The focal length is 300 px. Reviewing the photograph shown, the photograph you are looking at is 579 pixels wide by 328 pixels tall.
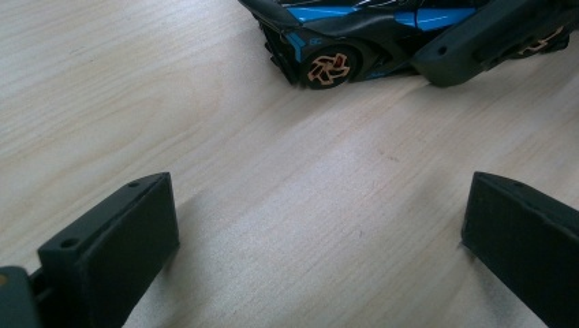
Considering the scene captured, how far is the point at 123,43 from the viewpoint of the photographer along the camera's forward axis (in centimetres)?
13.7

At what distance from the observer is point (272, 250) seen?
0.095m

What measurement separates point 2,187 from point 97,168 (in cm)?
3.3

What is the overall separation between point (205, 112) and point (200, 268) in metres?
0.060

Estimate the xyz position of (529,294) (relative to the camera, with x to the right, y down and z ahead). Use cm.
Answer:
(5.4, 2.9, 6.6)

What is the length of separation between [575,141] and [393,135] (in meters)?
0.070

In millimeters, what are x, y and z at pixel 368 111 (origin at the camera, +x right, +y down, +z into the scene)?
(32, -21, 119)

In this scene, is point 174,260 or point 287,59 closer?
point 174,260

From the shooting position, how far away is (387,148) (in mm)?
112

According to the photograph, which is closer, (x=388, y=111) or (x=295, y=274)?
(x=295, y=274)

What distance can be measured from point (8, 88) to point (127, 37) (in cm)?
5.2

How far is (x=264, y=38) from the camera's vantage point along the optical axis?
138mm

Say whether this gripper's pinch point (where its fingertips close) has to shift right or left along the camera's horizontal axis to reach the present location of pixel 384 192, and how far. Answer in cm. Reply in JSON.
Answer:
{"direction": "right", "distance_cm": 2.4}

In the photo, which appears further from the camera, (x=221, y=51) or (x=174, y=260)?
(x=221, y=51)

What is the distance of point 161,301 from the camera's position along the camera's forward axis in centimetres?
8.9

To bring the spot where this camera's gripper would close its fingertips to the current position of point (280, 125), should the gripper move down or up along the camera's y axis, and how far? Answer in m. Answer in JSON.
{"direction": "up", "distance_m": 0.023}

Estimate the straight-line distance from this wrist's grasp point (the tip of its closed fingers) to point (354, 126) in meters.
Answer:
0.027

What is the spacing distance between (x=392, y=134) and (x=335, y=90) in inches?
1.18

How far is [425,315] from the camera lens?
0.285 ft

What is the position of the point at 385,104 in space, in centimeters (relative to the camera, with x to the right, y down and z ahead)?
(3.9, -2.4, 12.1)

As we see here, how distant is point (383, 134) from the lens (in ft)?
0.376

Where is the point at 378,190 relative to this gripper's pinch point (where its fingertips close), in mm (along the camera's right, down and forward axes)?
(22, 2, -9)

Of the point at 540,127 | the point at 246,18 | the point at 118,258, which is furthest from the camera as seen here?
the point at 246,18

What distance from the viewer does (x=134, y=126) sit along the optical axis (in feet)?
0.382

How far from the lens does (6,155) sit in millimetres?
110

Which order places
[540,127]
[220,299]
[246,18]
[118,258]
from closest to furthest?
[118,258] < [220,299] < [540,127] < [246,18]

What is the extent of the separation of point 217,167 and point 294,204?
0.102 ft
